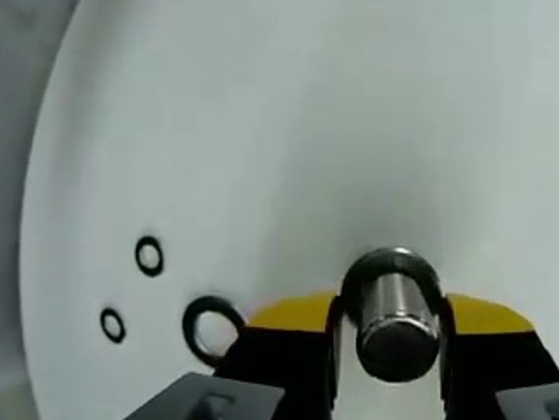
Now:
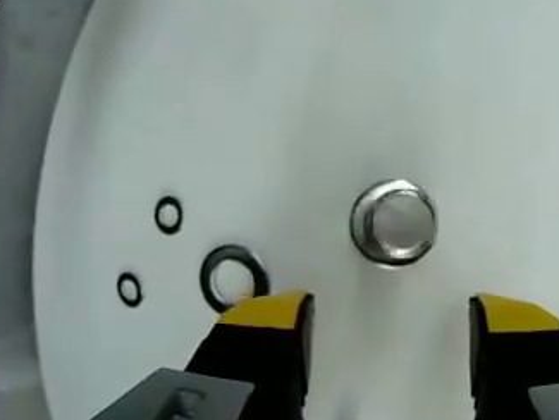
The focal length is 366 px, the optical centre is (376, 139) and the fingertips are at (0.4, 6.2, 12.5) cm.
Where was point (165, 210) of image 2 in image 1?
[145, 250]
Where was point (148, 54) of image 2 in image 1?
[132, 67]
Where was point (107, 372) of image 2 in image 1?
[94, 400]
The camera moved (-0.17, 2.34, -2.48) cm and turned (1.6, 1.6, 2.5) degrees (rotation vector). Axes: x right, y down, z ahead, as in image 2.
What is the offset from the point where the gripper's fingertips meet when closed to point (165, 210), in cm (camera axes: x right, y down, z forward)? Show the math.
In image 1: (145, 250)
Lens distortion: too large to triangulate
Depth ≈ 15.8 cm
Right of the camera ≈ -10.5 cm
Down from the camera ≈ 3.5 cm
From the fingertips = (right, down, depth) - fingertips = (-10.5, 3.5, 15.8) - (0.4, 6.2, 12.5) = (-10.9, -2.7, 3.3) cm
Between the fingers? no
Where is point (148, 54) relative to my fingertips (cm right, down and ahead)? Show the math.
In image 1: (132, 67)
Lens distortion: too large to triangulate
Depth ≈ 18.0 cm
Right of the camera ≈ -13.3 cm
Down from the camera ≈ -5.0 cm
From the fingertips = (right, down, depth) - fingertips = (-13.3, -5.0, 18.0) - (0.4, 6.2, 12.5) = (-13.7, -11.2, 5.5) cm
Between the fingers? no
